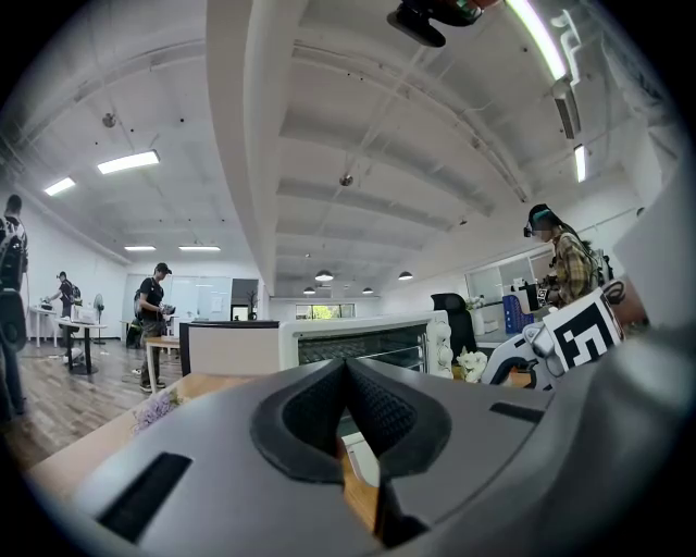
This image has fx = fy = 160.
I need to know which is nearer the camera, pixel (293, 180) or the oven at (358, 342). Closer: the oven at (358, 342)
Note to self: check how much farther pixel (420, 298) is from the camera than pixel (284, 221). Something like 157 cm.
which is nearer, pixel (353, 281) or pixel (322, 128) Pixel (322, 128) is the nearer one.
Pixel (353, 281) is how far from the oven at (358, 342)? The distance is about 638 cm.
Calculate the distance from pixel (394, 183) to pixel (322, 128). Around 193 cm, point to point.
